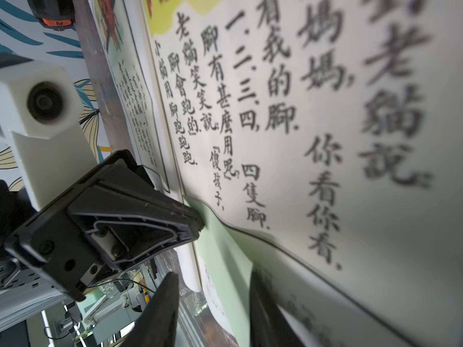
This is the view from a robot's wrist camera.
1. How much left-right adjustment before the fingers are lined up with the green sticky note at (217, 240)?
Right 0.003m.
2. Moving forward 0.009m along where it's aimed, does the hand stay short of the green sticky note at (217, 240)?
A: Yes
B: No
A: Yes
